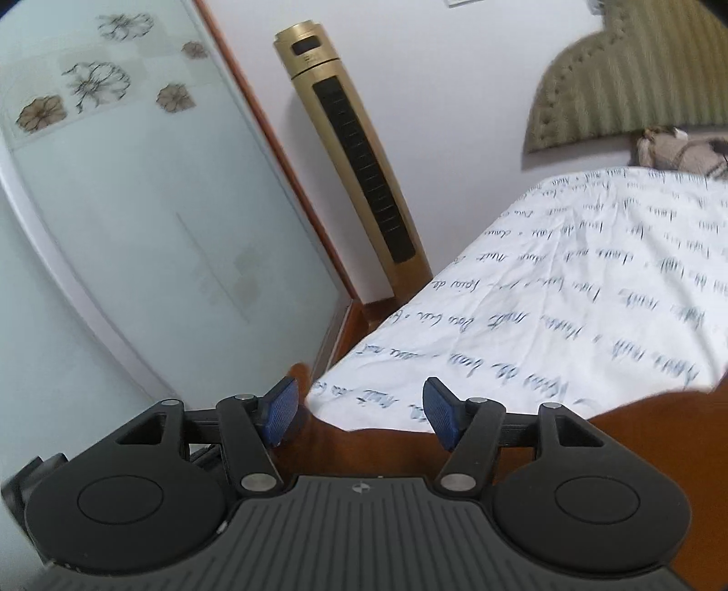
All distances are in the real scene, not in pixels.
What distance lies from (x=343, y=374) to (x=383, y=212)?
585 millimetres

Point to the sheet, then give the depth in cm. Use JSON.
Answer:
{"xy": [568, 295], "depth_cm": 28.8}

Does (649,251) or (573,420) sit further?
(649,251)

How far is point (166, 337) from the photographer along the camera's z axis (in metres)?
0.555

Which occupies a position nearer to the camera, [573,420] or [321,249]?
[573,420]

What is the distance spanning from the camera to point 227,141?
80.8cm

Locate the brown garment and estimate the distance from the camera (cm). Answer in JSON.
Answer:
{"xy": [637, 422], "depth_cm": 17.3}

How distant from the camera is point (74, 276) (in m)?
0.389

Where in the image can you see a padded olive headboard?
(637, 77)

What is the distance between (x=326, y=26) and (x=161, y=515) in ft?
3.645

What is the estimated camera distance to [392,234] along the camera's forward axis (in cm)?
88.3

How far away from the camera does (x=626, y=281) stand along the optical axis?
26.3 cm

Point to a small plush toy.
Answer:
(673, 150)

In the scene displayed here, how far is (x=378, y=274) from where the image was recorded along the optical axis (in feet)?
4.166

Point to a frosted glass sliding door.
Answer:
(136, 227)

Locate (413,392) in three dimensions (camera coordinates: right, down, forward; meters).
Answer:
(0.042, 0.075, 0.283)

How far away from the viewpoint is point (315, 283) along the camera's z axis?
1118mm

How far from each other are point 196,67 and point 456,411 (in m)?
1.063

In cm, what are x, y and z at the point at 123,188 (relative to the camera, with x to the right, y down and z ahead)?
(-45.9, -22.4, 49.4)

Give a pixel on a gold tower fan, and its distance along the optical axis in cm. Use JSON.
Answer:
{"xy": [360, 167], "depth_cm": 77.9}

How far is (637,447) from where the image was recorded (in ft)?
0.528

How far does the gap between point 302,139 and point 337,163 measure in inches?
12.12

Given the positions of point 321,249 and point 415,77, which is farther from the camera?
point 321,249
